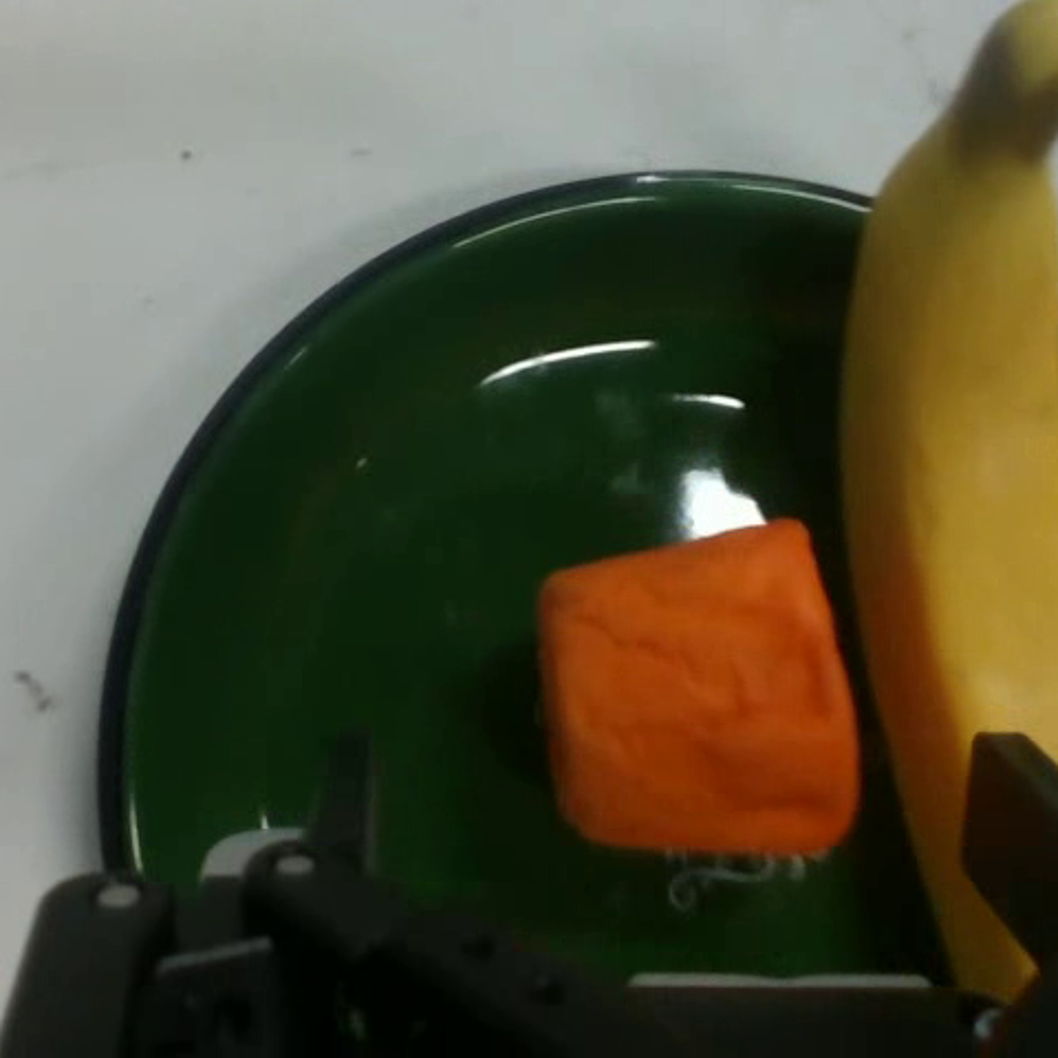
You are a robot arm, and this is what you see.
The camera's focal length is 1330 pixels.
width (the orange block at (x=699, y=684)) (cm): 4.9
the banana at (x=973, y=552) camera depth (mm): 237
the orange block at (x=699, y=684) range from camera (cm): 21.6
